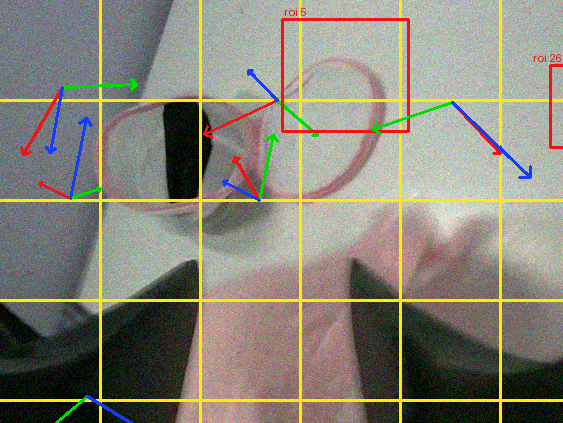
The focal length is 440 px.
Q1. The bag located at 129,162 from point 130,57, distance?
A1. 42 cm

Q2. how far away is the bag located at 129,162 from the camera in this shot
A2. 51 cm

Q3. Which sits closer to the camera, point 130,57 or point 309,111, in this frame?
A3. point 309,111

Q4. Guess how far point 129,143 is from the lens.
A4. 51 cm

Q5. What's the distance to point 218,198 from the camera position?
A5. 46 cm

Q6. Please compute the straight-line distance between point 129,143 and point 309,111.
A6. 21 cm

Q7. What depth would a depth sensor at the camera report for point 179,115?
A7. 50 cm

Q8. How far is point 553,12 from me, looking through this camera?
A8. 33 cm

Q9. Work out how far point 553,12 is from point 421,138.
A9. 13 cm

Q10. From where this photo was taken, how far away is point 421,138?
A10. 38 cm

